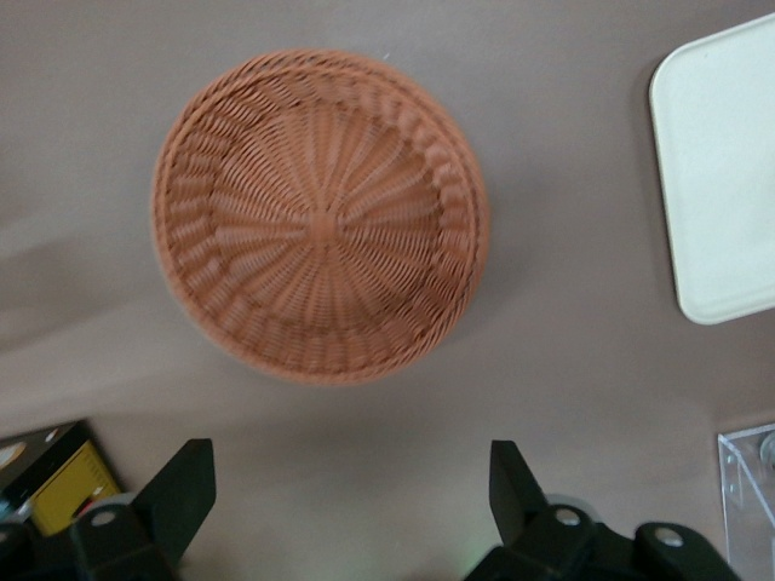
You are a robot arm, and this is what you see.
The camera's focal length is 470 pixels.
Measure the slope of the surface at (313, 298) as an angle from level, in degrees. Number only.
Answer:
1
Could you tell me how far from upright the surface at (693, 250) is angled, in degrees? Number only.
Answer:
90
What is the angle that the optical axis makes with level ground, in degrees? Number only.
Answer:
70
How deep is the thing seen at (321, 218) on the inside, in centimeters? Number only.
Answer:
4.7
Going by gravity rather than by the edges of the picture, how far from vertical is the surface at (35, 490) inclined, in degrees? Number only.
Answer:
1
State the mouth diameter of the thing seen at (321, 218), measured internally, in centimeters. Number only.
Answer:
27.4
